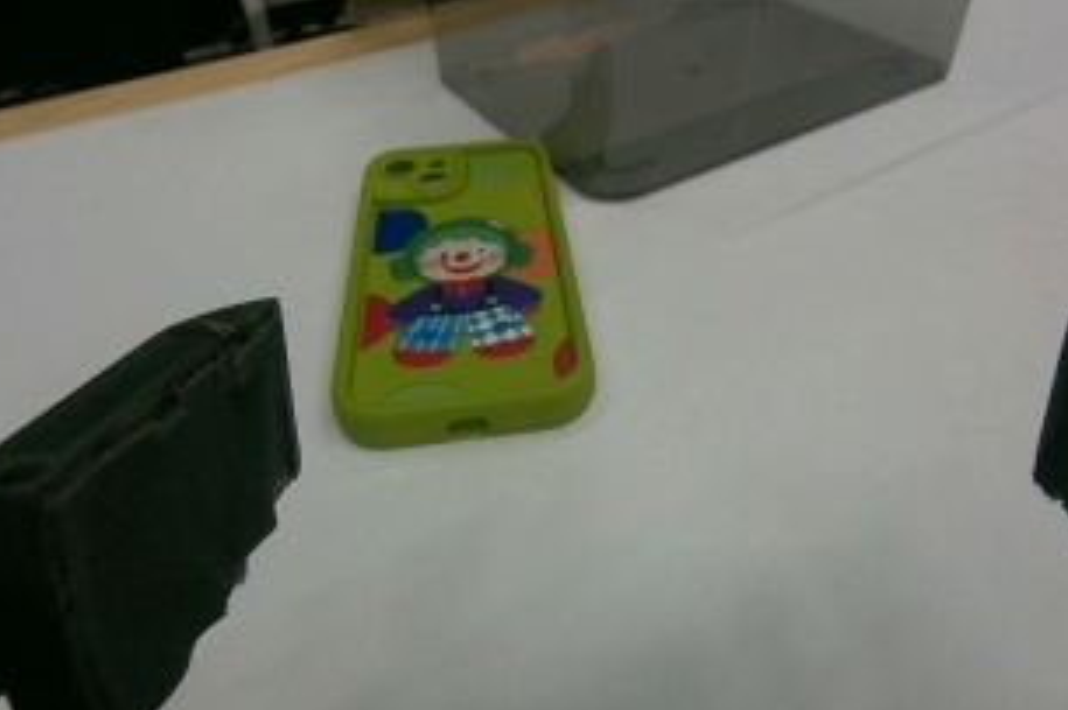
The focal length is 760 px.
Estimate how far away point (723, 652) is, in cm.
16.9
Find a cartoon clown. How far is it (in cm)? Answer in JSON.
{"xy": [474, 306], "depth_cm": 24.4}
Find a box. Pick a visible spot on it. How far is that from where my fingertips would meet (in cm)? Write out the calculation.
Where the fingertips would meet: pixel (660, 355), depth ≈ 11.4 cm
Box: pixel (674, 19), depth ≈ 27.1 cm
Forward = object depth − fingertip depth = 27.1 − 11.4 = 15.7 cm
Right of the fingertips ≈ 1.8 cm
Down from the fingertips ≈ -10.9 cm
Distance = √(forward² + right² + down²) = √(15.7² + 1.8² + (-10.9)²) = 19.2 cm
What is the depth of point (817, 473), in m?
0.205
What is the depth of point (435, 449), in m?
0.214
